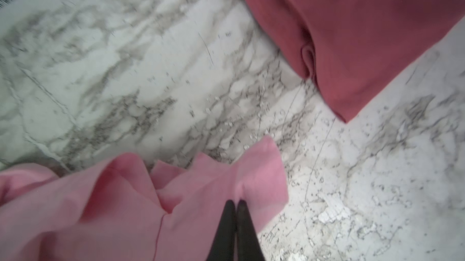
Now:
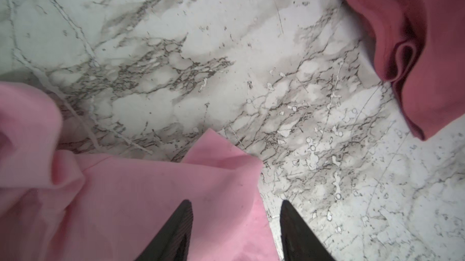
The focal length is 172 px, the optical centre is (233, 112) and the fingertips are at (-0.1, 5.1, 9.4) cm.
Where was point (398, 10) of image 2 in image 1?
[291, 22]
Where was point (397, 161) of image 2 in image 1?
[327, 146]
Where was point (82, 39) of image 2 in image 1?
[67, 113]
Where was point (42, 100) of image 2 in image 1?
[41, 170]
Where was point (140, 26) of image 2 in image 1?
[105, 91]
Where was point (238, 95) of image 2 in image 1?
[184, 124]
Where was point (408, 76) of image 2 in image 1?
[316, 72]
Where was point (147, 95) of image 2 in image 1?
[116, 143]
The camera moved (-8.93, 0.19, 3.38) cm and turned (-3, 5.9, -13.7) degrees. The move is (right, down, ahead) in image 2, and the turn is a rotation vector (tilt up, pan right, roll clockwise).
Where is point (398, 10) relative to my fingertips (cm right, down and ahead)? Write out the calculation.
Same point in image 1: (291, 22)
Lens distortion: small
Corrected for the turn = (291, 22) rotated by (3, -5.9, 13.7) degrees = (294, 28)
Disparity in x = 294 - 398 = -104 px
Pixels from centre = 294 - 233 = 61 px
Depth = (focal length * move right - pixels from centre * move ahead) / disparity = (172 * (-8.93) - 61 * 3.38) / (-104) = (-1535.96 - 206.18) / (-104) = -1742.14 / (-104) = 16.8 cm
Right of the camera: about 16.1 cm
Down from the camera: about -9.5 cm
Offset = (right, down, depth) - fingertips = (16.1, -9.5, 16.8) - (-0.1, 5.1, 9.4) = (16.2, -14.6, 7.4) cm
Would the fingertips close on that exact spot? no
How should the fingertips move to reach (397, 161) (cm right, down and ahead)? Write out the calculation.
Same point in image 1: (327, 146)
Lens distortion: small
Corrected for the turn = (327, 146) rotated by (3, -5.9, 13.7) degrees = (296, 153)
Disparity in x = 296 - 397 = -101 px
Pixels from centre = 296 - 233 = 63 px
Depth = (focal length * move right - pixels from centre * move ahead) / disparity = (172 * (-8.93) - 63 * 3.38) / (-101) = (-1535.96 - 212.94) / (-101) = -1748.9 / (-101) = 17.3 cm
Right of the camera: about 16.5 cm
Down from the camera: about 4.6 cm
Offset = (right, down, depth) - fingertips = (16.5, 4.6, 17.3) - (-0.1, 5.1, 9.4) = (16.6, -0.5, 7.9) cm
Would the fingertips close on that exact spot? no
